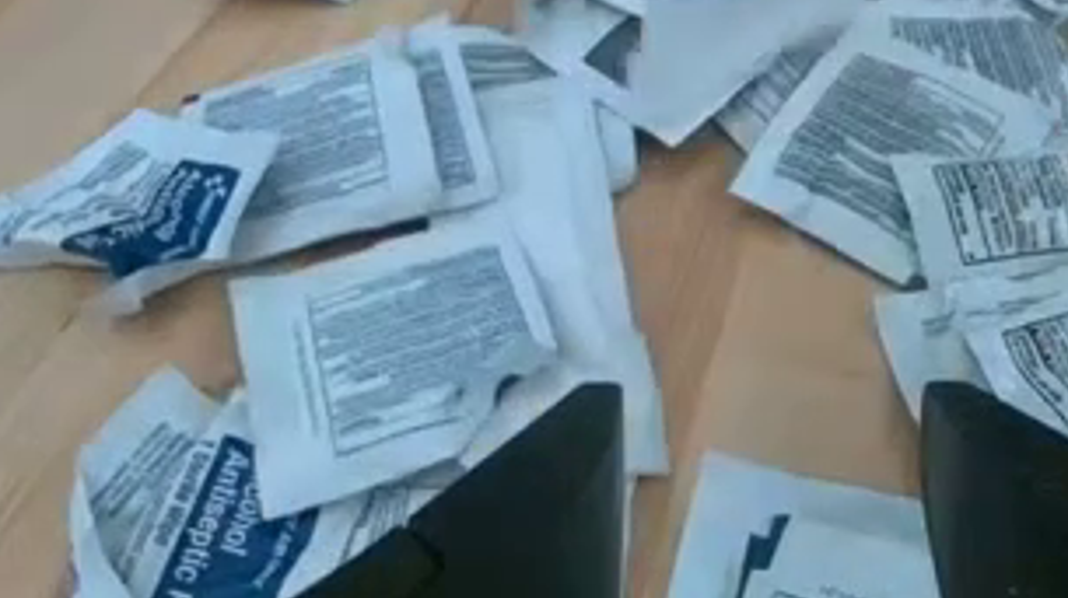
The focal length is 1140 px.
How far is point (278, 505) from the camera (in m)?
0.17
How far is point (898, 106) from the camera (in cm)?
23.4
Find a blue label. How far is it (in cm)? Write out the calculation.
Location: (159, 236)
Endpoints: (107, 263), (235, 178)
Apparent size = √((235 − 107)² + (263 − 178)²) = 154 px
Actual size ≈ 2.6 cm
Depth = focal length × actual size ÷ apparent size = 1140 × 2.6 ÷ 154 = 19.2 cm
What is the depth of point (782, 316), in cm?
20.5
